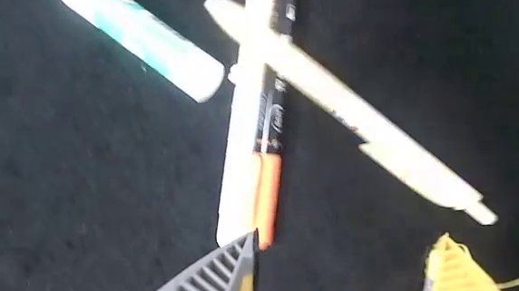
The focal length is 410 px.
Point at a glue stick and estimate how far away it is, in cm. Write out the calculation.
Position in the image: (136, 33)
Edge pixels: (126, 49), (152, 14)
Size in pixels = √((152 − 126)² + (49 − 14)²) = 44 px
Real size ≈ 2.0 cm
Distance from the camera = focal length × real size ÷ size in pixels = 410 × 2.0 ÷ 44 = 18.6 cm
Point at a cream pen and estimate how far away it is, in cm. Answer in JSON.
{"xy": [362, 123], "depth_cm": 18.5}
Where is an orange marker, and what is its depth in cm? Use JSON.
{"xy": [263, 105], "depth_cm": 18.8}
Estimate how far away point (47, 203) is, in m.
0.21
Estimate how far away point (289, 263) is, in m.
0.19
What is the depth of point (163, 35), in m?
0.19
